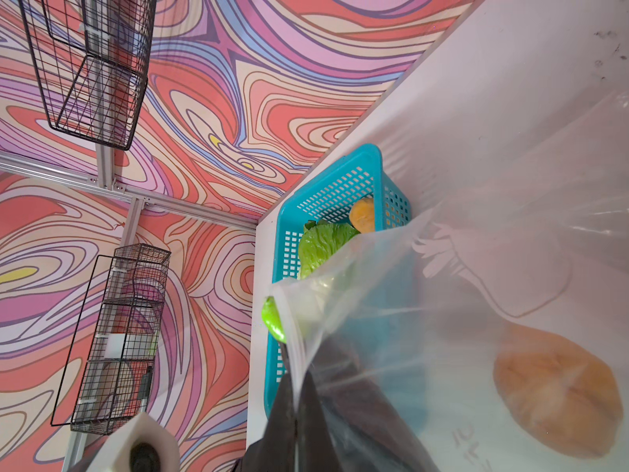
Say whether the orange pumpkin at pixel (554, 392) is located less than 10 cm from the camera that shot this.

No.

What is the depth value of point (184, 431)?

Approximately 65.7 cm.

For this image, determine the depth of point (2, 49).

Approximately 42.3 cm.

